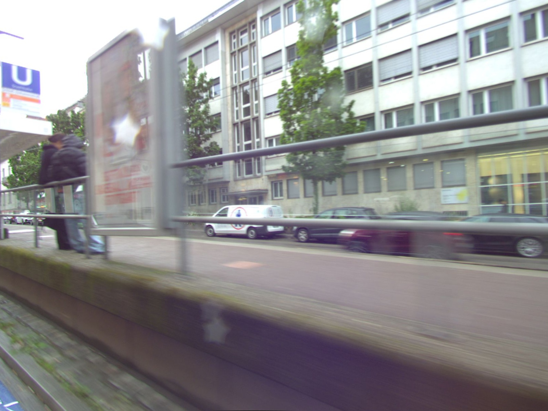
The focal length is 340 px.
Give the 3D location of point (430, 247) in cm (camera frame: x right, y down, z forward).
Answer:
(455, 120, 1030)

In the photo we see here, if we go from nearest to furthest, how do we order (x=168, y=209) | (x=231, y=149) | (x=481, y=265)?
(x=231, y=149), (x=168, y=209), (x=481, y=265)

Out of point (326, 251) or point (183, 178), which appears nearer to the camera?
point (183, 178)

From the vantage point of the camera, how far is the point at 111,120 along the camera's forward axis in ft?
10.5

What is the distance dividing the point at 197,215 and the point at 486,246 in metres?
9.43

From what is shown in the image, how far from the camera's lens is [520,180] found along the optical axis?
4.37ft

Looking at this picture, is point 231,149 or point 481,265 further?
point 481,265

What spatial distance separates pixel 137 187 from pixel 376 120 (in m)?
2.14

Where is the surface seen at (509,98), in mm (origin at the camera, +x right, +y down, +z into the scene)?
(889, -396, 1349)

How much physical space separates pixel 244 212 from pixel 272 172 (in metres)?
0.34

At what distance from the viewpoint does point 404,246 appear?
34.7 ft

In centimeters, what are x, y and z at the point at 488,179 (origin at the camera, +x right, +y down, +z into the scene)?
(81, -10, 134)

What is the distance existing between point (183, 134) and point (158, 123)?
0.72ft

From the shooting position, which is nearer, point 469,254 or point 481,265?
point 481,265

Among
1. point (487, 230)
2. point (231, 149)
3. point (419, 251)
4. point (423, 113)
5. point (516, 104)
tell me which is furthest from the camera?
point (419, 251)

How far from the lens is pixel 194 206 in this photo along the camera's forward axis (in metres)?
2.57

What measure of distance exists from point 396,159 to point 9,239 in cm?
1921

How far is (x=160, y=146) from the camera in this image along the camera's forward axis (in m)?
2.77

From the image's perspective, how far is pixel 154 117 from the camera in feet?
8.99

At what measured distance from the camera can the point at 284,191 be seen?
6.65 ft

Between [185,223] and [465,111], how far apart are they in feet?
6.90

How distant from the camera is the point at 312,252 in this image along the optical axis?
11.5 meters

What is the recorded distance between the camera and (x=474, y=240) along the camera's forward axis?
378 inches
